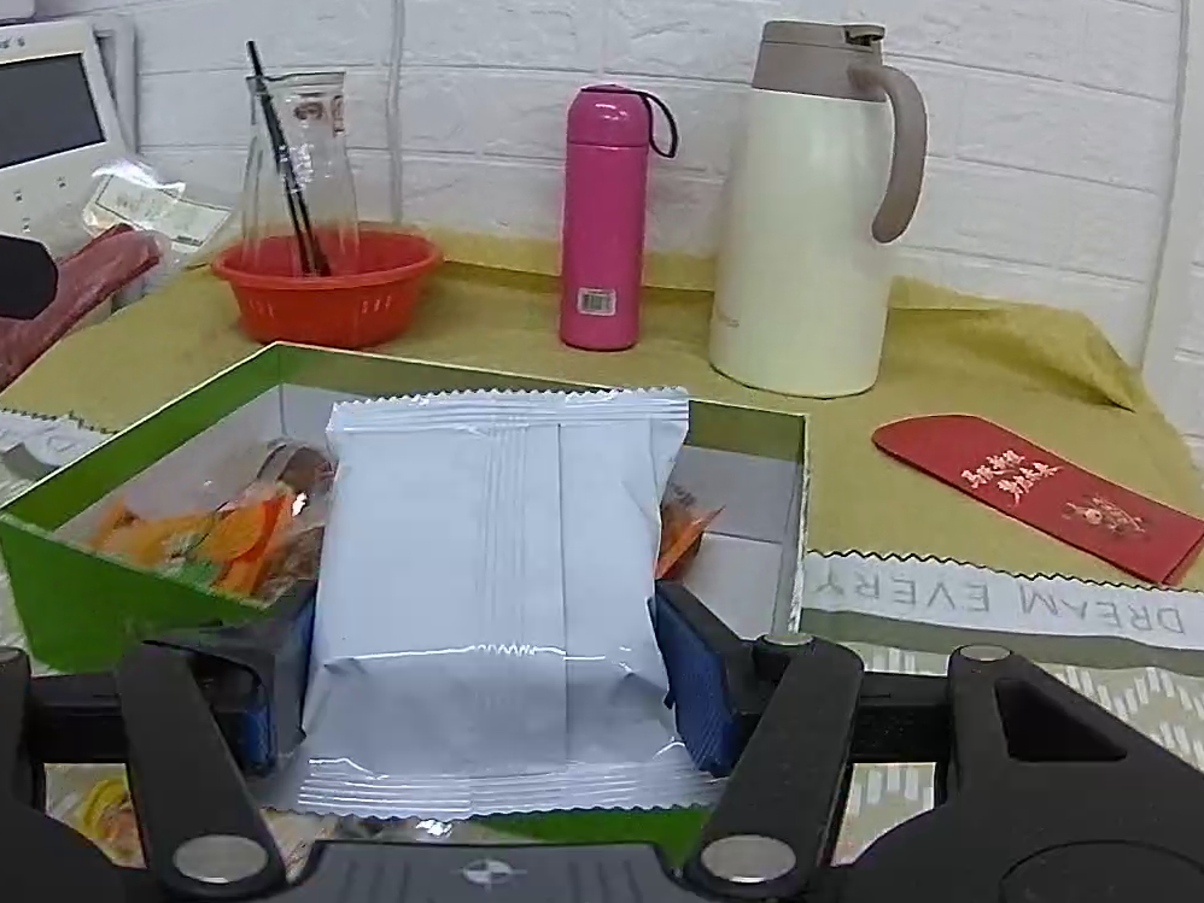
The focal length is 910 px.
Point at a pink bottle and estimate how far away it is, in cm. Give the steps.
Position in the image: (606, 179)
Edges: (611, 349), (624, 88)
Apparent size = sqrt((624 - 611)^2 + (349 - 88)^2) = 261 px
Real size: about 19.9 cm
Distance from the camera = focal length * real size / apparent size = 910 * 19.9 / 261 = 69.4 cm
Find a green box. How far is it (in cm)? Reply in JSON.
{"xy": [82, 603], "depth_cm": 29.0}
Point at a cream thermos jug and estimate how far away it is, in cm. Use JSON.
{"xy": [826, 179], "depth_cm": 56.1}
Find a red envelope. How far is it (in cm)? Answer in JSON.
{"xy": [974, 456], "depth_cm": 49.7}
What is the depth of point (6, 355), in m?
0.179
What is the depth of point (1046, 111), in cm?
58.8
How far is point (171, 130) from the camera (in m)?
0.843
